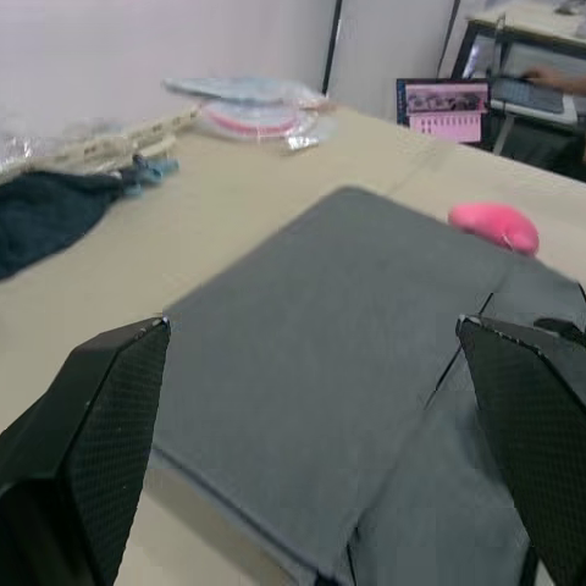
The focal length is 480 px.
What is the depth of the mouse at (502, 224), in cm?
53.9
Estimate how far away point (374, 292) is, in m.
0.419
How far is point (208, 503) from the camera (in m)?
0.262
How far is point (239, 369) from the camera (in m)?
0.337
